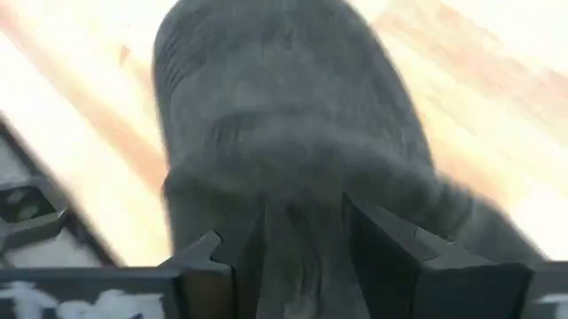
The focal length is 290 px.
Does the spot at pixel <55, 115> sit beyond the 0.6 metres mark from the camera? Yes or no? no
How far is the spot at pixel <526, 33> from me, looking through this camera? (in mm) 131
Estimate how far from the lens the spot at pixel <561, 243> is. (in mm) 132
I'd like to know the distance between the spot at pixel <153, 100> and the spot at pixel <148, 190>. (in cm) 6.8
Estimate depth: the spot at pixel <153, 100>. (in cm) 21.1
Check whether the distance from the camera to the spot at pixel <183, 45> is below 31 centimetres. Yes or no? yes
